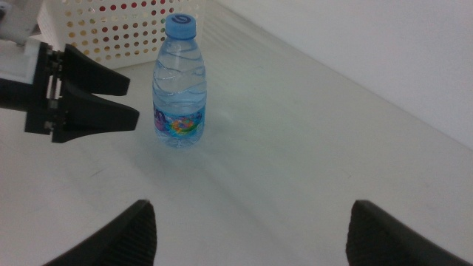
<question>Suppose you drive the end effector forward by 20 inches. Would you still come up short of the blue cap seen at [181, 30]? (yes/no)</question>
<answer>no</answer>
<question>hmm, the blue cap seen at [181, 30]... left of my hand or right?</question>
<answer>left</answer>
<question>In the wrist cam view, is the blue cap seen at [181, 30] up or down from where the gripper points, and by how much (inches)?</question>
<answer>2.0 inches up</answer>
